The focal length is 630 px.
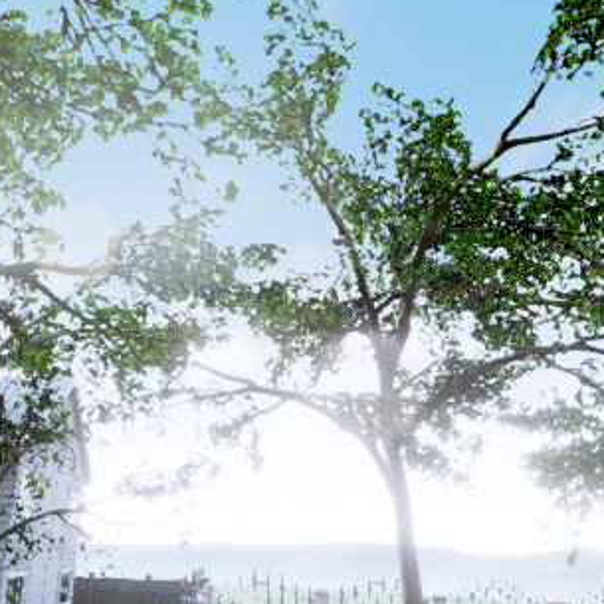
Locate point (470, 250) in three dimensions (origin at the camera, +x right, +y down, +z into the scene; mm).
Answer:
(4210, -1353, 17658)

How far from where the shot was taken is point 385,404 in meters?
15.7

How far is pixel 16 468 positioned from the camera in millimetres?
18090

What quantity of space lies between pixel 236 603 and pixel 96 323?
3724 centimetres

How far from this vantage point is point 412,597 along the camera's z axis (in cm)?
1792

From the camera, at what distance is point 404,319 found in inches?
793

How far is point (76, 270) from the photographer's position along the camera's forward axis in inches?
409

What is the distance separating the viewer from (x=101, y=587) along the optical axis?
28.7 metres

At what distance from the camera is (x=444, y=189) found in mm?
19200

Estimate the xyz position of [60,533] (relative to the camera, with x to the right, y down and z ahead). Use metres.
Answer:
(-9.55, 9.06, 23.46)

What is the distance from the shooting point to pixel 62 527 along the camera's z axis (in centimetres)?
2375

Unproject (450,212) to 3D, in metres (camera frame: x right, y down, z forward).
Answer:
(4.44, -2.82, 21.12)

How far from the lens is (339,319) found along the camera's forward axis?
22498 mm
